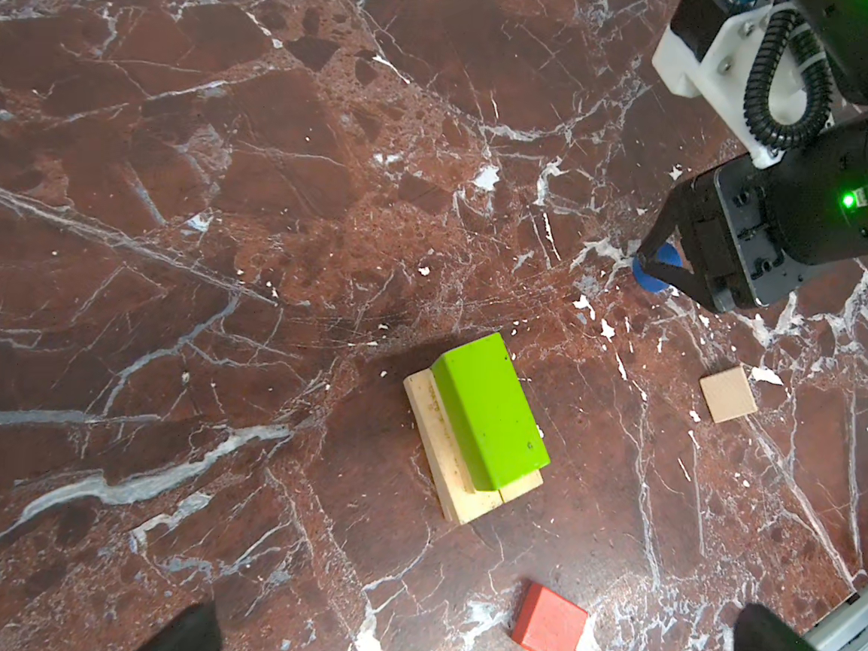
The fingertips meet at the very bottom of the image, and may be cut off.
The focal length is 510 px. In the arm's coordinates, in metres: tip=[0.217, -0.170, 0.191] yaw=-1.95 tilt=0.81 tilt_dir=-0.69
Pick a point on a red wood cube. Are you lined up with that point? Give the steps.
Red wood cube: pixel (553, 620)
Going straight down, the gripper lands at: (366, 557)
Error right in the image ≈ 0.098 m
Error up in the image ≈ -0.031 m
Image right, in the arm's axes = (cos(yaw), sin(yaw)) = (cos(-1.95), sin(-1.95)) = (-0.370, -0.929)
Image up, in the arm's axes = (-sin(yaw), cos(yaw)) = (0.929, -0.370)
Move = error right × image right + error up × image up = 0.098 × (-0.370, -0.929) + (-0.031) × (0.929, -0.370) = (-0.065, -0.080) m
New position = tip + move = (0.217, -0.170) + (-0.065, -0.080) = (0.152, -0.250) m
Distance to move = √((-0.065)² + (-0.080)²) = 0.103 m
Lined up (within 0.02 m)? 0.103 ≥ 0.02, so no
